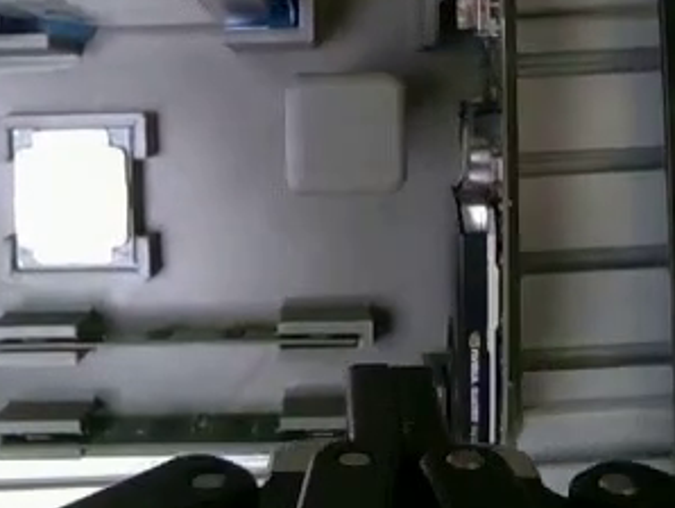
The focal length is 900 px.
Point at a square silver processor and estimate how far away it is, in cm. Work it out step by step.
Location: (75, 164)
Endpoints: (80, 116), (84, 268)
Apparent size = √((84 − 80)² + (268 − 116)²) = 152 px
Real size ≈ 5.8 cm
Distance = focal length × real size / apparent size = 900 × 5.8 / 152 = 34.3 cm
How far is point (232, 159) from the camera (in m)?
0.351
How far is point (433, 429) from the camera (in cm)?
12.4
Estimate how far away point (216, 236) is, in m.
0.352
